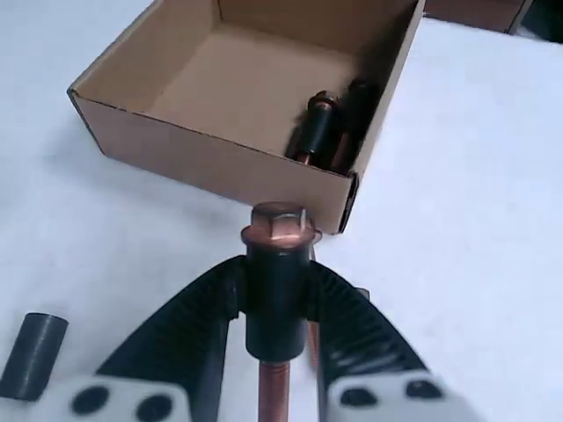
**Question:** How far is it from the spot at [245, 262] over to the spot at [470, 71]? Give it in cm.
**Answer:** 25.6 cm

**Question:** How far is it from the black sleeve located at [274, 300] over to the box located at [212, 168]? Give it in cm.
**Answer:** 11.0 cm

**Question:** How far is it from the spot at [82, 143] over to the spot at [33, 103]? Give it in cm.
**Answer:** 5.6 cm

